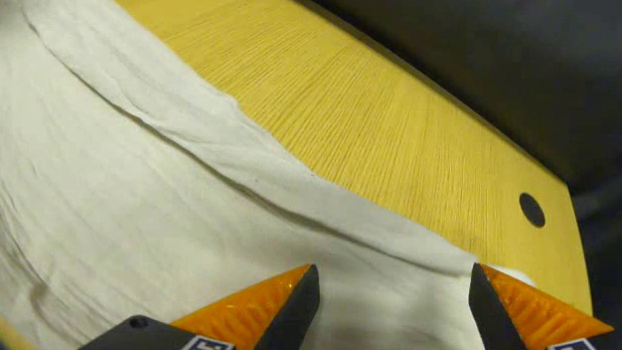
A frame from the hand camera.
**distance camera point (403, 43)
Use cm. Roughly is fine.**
roughly 36 centimeters

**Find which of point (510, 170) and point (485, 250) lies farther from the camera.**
point (510, 170)

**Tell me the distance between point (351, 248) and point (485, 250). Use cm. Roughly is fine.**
roughly 16 centimeters

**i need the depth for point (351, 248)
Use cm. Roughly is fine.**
roughly 20 centimeters

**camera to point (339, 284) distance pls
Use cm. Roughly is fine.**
roughly 18 centimeters

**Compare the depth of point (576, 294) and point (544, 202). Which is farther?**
point (544, 202)

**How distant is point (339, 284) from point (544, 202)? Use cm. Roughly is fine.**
roughly 37 centimeters

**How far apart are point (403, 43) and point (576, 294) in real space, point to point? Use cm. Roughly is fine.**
roughly 45 centimeters

